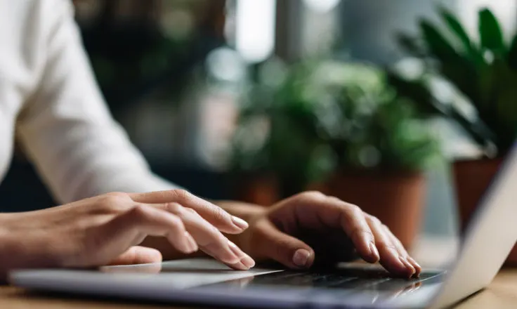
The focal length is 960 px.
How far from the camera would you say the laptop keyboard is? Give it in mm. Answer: 867 millimeters
